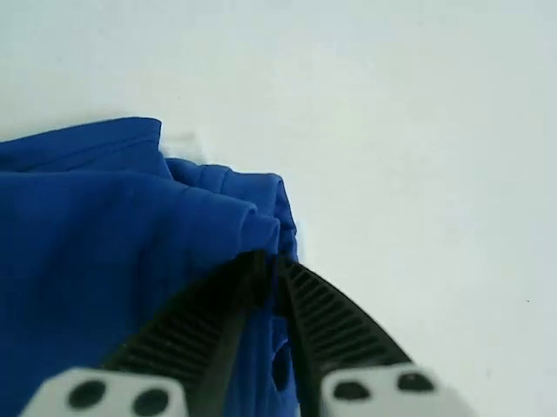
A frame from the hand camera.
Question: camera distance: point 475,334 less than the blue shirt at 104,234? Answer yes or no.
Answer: No.

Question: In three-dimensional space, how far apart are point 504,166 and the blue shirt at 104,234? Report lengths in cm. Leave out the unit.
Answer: 20.1

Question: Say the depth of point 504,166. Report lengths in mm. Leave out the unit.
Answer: 215

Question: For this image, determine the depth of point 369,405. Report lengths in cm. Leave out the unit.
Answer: 7.0

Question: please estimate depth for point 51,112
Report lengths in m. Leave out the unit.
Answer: 0.163

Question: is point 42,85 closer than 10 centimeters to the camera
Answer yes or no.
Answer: No.

